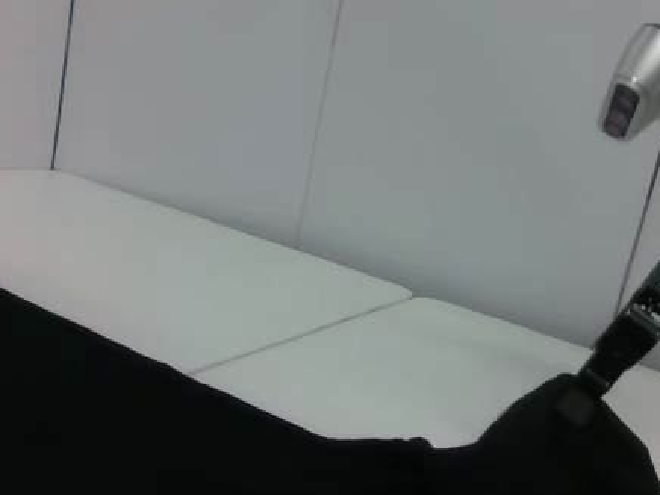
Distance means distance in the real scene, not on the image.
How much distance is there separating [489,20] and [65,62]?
54.9 cm

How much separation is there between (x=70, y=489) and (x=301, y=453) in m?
0.143

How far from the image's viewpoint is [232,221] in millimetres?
1085

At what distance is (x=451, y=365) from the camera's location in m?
0.776

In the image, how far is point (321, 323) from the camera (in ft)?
2.672

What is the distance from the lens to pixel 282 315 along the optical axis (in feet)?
2.666

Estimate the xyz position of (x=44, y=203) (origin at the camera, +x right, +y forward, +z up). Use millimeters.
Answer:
(-321, 1028, 49)

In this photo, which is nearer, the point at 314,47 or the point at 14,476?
the point at 14,476

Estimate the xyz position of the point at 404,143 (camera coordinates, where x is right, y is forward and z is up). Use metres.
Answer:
(0.078, 0.968, 0.110)

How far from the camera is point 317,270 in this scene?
98.3cm

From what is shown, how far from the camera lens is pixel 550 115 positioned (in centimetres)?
89.4

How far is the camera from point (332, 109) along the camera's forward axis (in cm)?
100.1

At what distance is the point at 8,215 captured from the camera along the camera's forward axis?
95.6cm

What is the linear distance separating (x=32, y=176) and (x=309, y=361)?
587 millimetres

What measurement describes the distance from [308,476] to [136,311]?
279mm

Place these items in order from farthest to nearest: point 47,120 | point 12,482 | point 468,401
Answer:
point 47,120, point 468,401, point 12,482

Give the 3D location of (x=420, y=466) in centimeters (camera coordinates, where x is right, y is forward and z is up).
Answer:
(5.2, 53.9, -12.7)

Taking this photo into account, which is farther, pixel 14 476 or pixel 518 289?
pixel 518 289

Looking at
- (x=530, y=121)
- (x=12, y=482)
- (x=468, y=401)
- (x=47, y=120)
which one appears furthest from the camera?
(x=47, y=120)

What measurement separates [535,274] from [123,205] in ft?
1.608

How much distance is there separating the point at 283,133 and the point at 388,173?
5.26 inches

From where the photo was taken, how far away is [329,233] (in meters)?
1.028

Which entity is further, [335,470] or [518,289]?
[518,289]
